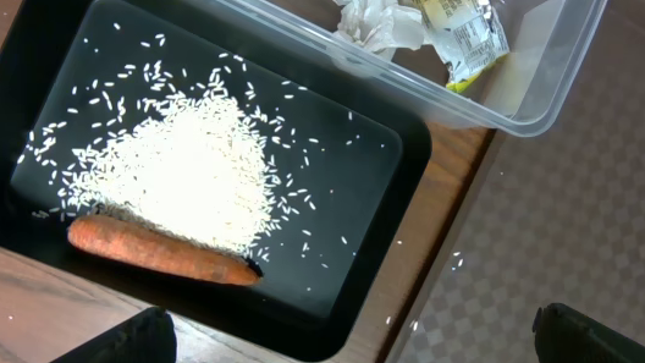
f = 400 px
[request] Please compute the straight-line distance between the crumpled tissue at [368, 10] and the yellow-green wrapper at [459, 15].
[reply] They're about 6.9 cm apart.
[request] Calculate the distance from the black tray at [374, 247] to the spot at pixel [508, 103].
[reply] It comes to 14.0 cm.
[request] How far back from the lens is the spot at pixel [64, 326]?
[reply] The depth is 29.9 cm.
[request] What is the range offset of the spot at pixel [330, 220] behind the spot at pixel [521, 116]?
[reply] 7.5 cm farther.
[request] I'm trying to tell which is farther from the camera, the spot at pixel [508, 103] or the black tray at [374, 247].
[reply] My answer is the black tray at [374, 247].
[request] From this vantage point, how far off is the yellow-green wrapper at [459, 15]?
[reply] Estimated at 27.7 cm.
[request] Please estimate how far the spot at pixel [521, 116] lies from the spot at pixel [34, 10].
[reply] Approximately 30.7 cm.
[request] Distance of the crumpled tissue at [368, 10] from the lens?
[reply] Maybe 26.2 cm.
